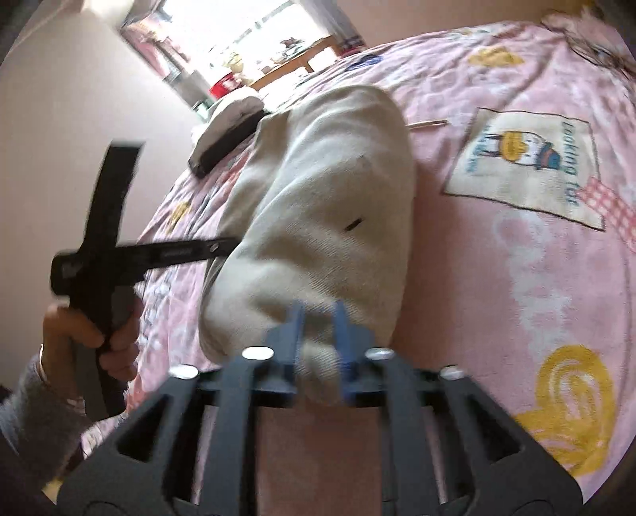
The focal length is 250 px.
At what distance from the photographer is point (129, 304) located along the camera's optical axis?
146 mm

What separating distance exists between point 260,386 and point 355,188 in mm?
136

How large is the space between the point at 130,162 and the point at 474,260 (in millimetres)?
275

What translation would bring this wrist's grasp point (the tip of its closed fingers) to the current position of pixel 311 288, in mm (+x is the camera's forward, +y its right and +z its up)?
(10, -5, 13)

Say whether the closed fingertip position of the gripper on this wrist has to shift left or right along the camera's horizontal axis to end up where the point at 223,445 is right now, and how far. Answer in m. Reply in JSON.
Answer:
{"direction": "left", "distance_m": 0.023}

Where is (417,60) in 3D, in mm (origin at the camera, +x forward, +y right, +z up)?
(387, 217, 409)

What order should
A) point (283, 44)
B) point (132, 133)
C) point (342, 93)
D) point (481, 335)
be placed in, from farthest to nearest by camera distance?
point (283, 44) → point (132, 133) → point (342, 93) → point (481, 335)

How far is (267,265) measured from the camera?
0.157 metres

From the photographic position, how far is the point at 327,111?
9.16 inches

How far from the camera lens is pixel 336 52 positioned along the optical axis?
4.984 ft

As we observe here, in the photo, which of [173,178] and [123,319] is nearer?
[123,319]

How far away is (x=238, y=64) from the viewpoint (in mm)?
1699

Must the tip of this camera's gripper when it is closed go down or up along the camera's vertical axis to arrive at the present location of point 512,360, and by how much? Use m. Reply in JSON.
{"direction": "down", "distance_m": 0.037}

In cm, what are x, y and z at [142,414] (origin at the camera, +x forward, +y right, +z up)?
(4.5, -5.1, -4.9)

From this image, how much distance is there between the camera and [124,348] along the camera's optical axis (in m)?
0.138

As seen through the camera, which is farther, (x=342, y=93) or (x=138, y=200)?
(x=138, y=200)

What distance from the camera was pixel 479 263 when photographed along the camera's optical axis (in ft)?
0.537

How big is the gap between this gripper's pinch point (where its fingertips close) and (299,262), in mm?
37

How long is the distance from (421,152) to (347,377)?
27.1 centimetres

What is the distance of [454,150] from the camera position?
0.774ft

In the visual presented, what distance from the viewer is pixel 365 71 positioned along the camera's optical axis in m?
0.476

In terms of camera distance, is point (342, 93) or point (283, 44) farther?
point (283, 44)

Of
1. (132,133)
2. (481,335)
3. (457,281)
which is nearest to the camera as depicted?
(481,335)

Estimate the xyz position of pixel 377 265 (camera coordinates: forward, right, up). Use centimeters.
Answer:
(14.9, 3.7, -1.1)

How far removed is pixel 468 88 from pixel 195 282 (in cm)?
53.9

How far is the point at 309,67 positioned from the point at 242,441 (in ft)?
5.727

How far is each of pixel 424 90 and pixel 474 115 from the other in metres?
0.117
